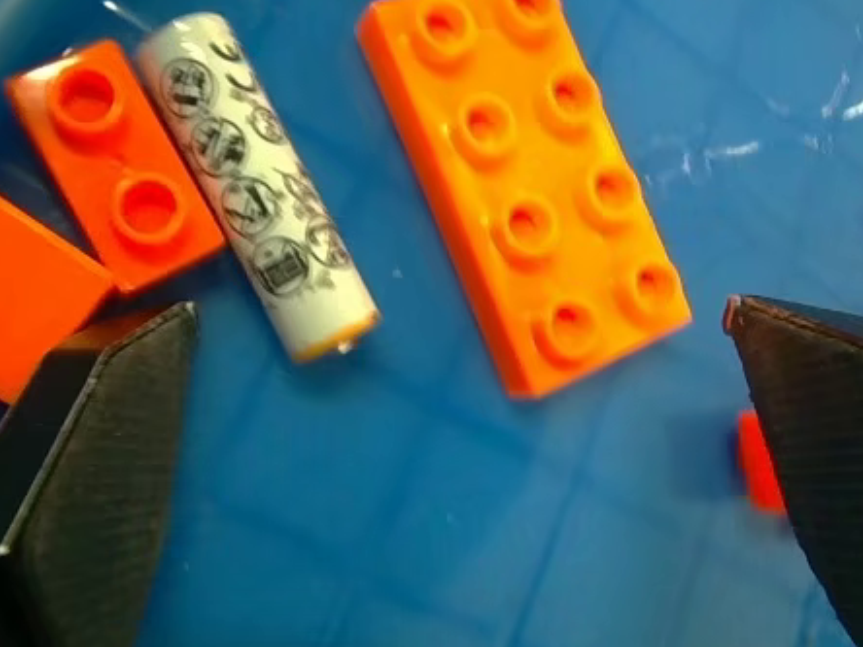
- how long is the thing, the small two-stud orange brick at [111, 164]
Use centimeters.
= 3.0
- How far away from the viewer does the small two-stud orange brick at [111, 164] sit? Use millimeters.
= 96
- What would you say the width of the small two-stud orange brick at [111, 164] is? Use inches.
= 0.6
